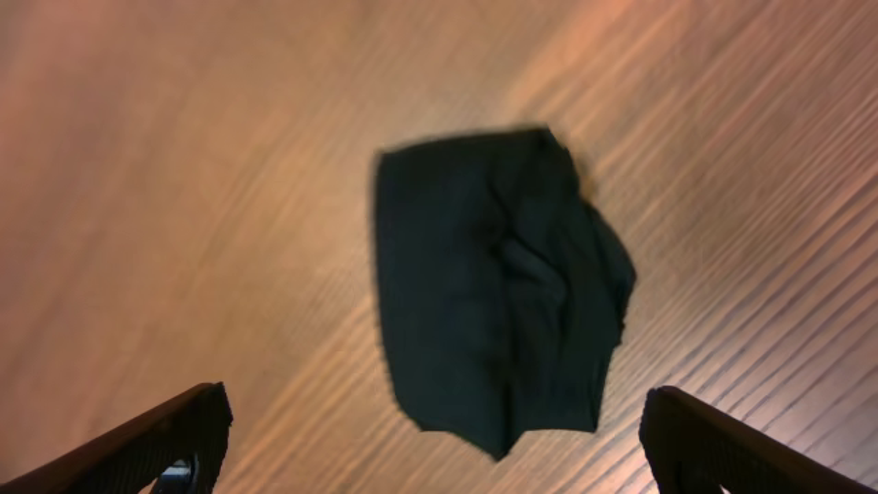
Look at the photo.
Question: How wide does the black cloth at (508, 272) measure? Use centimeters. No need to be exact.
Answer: ~15 centimeters

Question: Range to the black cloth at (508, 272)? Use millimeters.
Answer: ~263 millimeters

